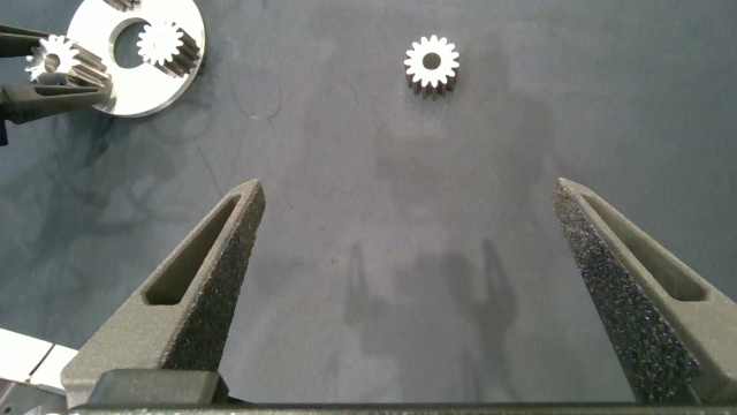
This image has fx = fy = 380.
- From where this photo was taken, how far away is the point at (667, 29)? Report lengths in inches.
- That's 11.4 inches.
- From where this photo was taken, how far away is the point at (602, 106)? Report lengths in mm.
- Somewhere near 290 millimeters.
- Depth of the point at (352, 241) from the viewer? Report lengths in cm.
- Roughly 30.5 centimeters.
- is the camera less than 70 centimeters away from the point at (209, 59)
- Yes.
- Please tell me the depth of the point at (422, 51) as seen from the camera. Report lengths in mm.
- Looks like 290 millimeters.
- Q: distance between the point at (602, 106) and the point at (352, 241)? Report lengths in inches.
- I'd say 8.8 inches.
